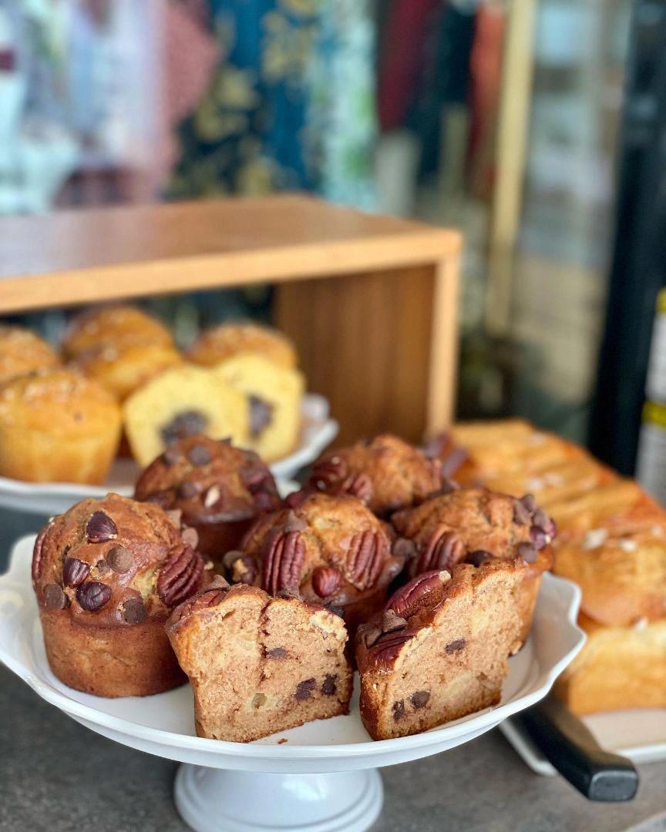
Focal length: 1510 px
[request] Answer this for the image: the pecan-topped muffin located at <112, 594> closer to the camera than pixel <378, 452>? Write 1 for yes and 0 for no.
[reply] 1
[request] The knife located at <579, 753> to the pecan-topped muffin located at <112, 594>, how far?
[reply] About 20.5 cm
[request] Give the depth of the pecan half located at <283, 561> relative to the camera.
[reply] About 59.4 cm
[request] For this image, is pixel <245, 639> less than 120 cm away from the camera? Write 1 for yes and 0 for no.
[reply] 1
